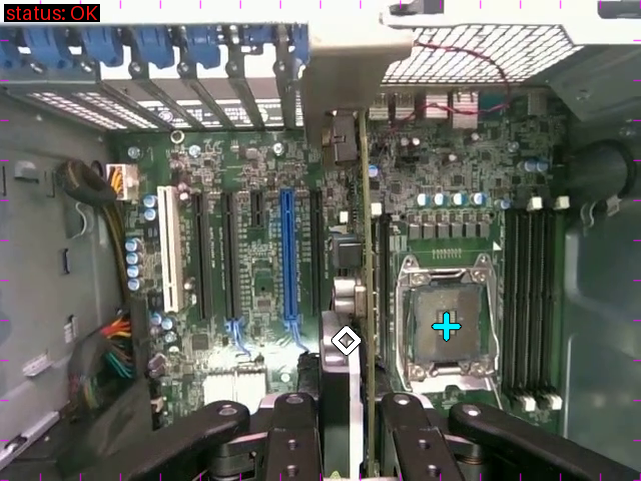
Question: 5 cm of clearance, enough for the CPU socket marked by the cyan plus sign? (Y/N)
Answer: N

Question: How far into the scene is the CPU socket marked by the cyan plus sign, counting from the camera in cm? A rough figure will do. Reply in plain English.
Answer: Depth: 29 cm.

